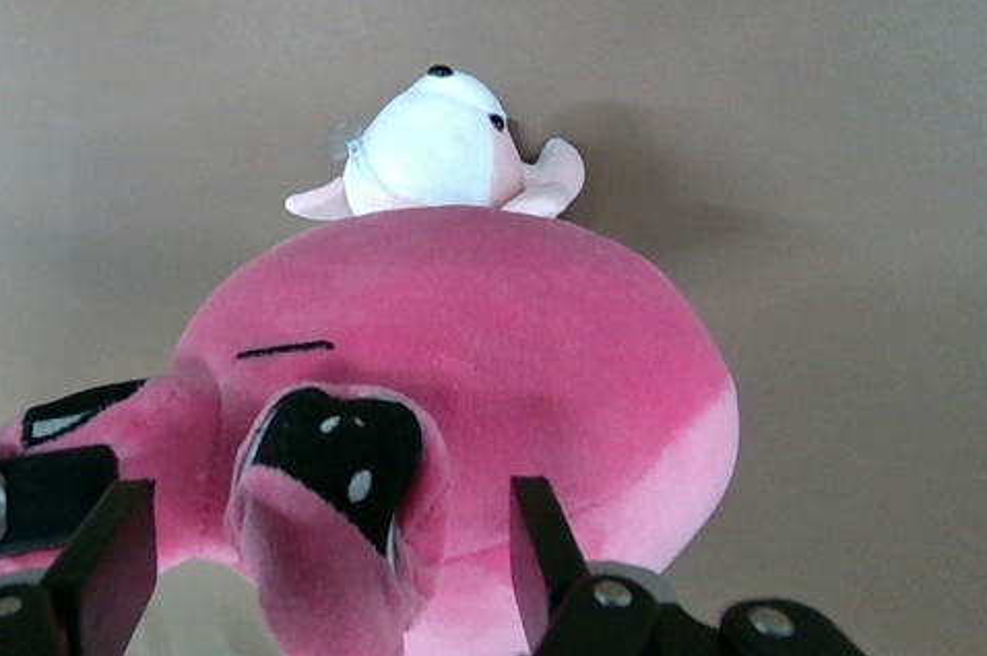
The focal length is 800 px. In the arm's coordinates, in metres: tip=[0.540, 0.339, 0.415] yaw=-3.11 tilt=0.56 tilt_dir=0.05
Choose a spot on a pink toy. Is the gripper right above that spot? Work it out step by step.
Pink toy: pixel (333, 438)
Spot straight below the gripper: (330, 506)
Gap right in the image ≈ 0.000 m
Gap up in the image ≈ 0.015 m
Image right, in the arm's axes = (cos(yaw), sin(yaw)) = (cos(-3.11), sin(-3.11)) = (-1.000, -0.032)
Image up, in the arm's axes = (-sin(yaw), cos(yaw)) = (0.032, -1.000)
Move = gap right * image right + gap up * image up = 0.000 * (-1.000, -0.032) + 0.015 * (0.032, -1.000) = (0.000, -0.015) m
Target = tip + move = (0.540, 0.339) + (0.000, -0.015) = (0.540, 0.324) m
Length of the move = sqrt(0.000^2 + (-0.015)^2) = 0.015 m
Lined up (within 0.02 m)? 0.015 < 0.02, so yes
